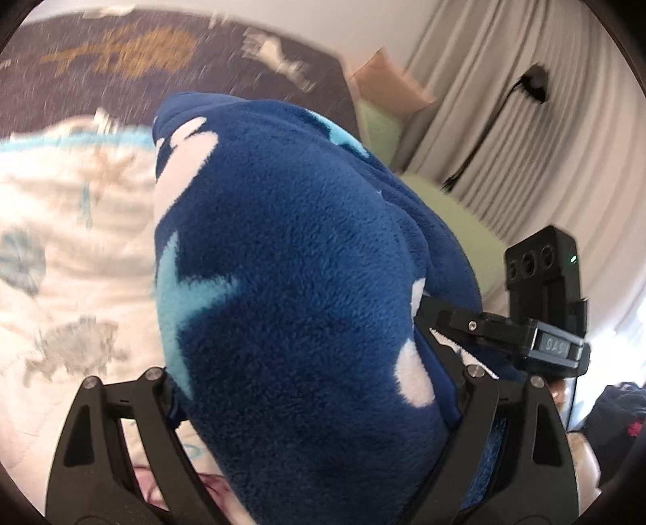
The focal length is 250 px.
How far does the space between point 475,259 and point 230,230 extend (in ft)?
2.781

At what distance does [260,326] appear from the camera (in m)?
0.065

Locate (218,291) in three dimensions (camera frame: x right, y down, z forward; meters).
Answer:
(-0.028, 0.010, 0.069)

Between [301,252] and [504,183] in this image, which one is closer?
[301,252]

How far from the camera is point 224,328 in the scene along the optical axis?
66 millimetres

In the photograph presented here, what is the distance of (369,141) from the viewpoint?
0.868 m

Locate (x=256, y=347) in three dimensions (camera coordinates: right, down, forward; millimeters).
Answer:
(-16, 25, 63)

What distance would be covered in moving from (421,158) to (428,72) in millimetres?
512

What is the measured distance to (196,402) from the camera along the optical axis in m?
0.061

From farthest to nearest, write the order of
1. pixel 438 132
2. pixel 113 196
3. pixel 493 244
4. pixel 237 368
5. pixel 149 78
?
1. pixel 438 132
2. pixel 493 244
3. pixel 149 78
4. pixel 113 196
5. pixel 237 368

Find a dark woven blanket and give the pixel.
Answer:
(122, 61)

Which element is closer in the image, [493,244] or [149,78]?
[149,78]

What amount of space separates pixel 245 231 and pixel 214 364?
0.040 m

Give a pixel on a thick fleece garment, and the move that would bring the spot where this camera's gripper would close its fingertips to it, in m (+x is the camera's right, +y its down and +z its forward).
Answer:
(290, 282), offset (-0.006, -0.027, -0.062)

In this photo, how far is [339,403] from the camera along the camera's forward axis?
6.0cm

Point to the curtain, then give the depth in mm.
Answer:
(505,120), 689 mm

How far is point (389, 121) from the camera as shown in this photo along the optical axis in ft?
3.112

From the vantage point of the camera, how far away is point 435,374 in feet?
0.234

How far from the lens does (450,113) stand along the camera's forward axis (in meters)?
0.890

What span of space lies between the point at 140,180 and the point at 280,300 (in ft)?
1.161
